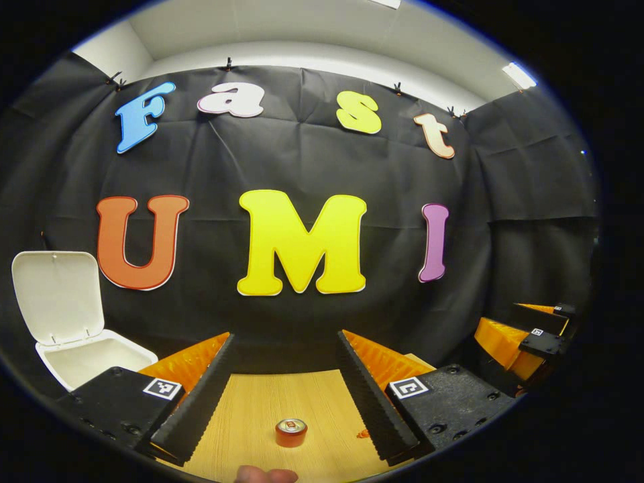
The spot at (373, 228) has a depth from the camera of 59.1 cm.
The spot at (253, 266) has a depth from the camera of 49.2 cm.
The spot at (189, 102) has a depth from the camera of 47.9 cm.
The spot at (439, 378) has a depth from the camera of 6.6 cm.
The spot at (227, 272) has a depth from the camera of 47.6 cm.
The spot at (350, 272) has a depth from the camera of 56.0 cm.
